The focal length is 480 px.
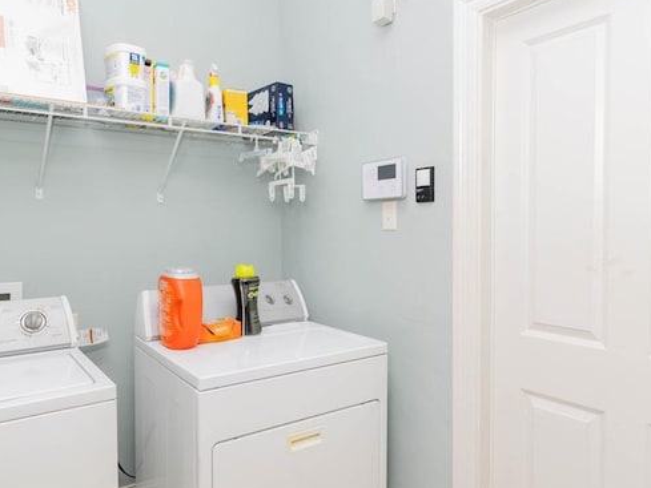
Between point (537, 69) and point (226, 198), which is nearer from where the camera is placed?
point (537, 69)

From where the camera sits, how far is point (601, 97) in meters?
1.48

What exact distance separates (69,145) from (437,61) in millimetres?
1495

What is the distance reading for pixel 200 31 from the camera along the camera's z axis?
2.29 meters

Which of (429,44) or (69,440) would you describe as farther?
(429,44)

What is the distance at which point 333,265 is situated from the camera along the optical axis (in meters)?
2.26

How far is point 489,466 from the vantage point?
1.77 m

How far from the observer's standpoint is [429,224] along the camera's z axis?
6.00 ft

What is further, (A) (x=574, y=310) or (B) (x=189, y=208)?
(B) (x=189, y=208)

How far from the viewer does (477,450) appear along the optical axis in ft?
5.64

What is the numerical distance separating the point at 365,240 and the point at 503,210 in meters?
0.60

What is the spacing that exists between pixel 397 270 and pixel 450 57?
810 mm

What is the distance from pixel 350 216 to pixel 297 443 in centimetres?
99

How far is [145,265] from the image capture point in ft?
7.03

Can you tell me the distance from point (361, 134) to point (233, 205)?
2.47 ft

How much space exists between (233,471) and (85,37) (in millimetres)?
1787

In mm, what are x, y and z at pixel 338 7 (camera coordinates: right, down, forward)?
(57, -1064, 2180)

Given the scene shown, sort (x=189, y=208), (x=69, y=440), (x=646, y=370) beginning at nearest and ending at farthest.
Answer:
1. (x=69, y=440)
2. (x=646, y=370)
3. (x=189, y=208)

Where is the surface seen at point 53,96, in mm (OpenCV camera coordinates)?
(-1011, -550, 1738)

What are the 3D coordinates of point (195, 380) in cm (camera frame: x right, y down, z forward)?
(-39, 41, 140)

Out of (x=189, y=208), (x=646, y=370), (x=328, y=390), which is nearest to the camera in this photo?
(x=646, y=370)

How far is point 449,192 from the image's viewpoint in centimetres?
175

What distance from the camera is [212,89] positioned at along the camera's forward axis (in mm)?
2091
